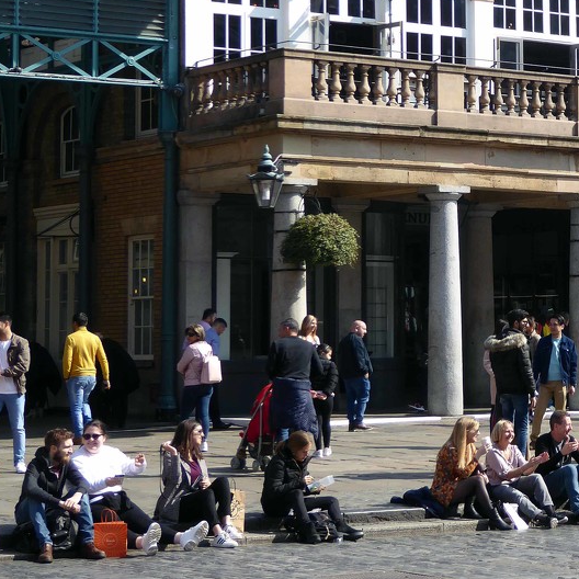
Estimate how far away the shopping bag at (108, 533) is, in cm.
1445.3
